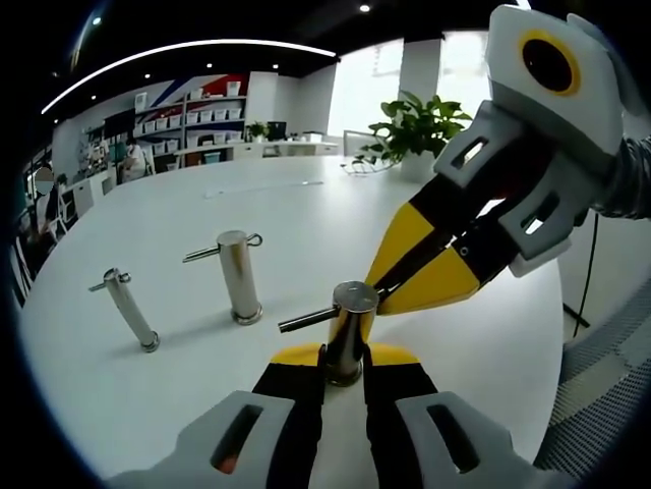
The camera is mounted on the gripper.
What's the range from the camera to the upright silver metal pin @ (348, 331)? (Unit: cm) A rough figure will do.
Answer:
I'd say 9 cm.
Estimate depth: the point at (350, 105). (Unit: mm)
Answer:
I'd say 3493 mm.
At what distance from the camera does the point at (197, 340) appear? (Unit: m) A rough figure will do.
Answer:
I'd say 0.12 m.
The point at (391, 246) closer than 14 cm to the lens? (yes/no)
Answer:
yes
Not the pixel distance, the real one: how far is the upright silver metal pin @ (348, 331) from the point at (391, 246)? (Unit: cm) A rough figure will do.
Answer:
Around 4 cm, point to point.
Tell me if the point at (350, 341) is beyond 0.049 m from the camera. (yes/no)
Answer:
yes
